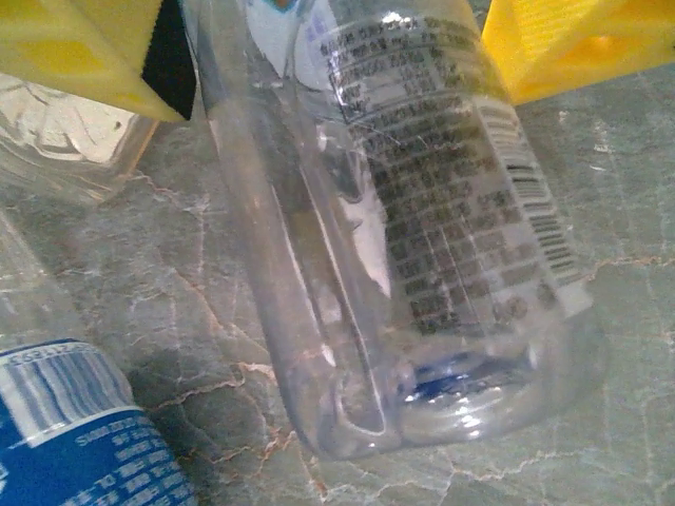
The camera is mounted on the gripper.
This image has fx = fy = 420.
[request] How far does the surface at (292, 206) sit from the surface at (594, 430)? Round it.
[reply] Roughly 9cm.
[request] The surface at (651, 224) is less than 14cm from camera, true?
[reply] Yes.
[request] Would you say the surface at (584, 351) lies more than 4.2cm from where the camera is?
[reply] Yes.
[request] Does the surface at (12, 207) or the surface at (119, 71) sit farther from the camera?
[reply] The surface at (12, 207).
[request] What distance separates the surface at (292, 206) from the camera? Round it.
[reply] Roughly 10cm.
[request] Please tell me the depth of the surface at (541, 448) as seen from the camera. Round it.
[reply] Roughly 9cm.
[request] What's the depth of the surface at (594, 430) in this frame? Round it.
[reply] Roughly 9cm.
